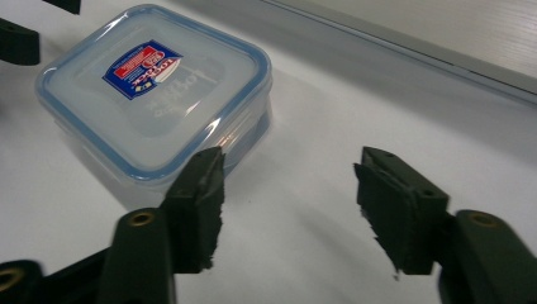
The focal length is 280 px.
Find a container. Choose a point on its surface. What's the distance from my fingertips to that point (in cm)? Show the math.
Where the fingertips would meet: at (289, 167), depth ≈ 11.2 cm
Container: at (155, 90), depth ≈ 14.3 cm
Forward = object depth - fingertip depth = 14.3 - 11.2 = 3.1 cm
Right of the fingertips ≈ -6.8 cm
Down from the fingertips ≈ -3.8 cm
Straight-line distance = √(forward² + right² + down²) = √(3.1² + (-6.8)² + (-3.8)²) = 8.4 cm
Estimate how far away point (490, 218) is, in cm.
6.5
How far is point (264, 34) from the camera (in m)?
0.228
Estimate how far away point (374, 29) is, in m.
0.196
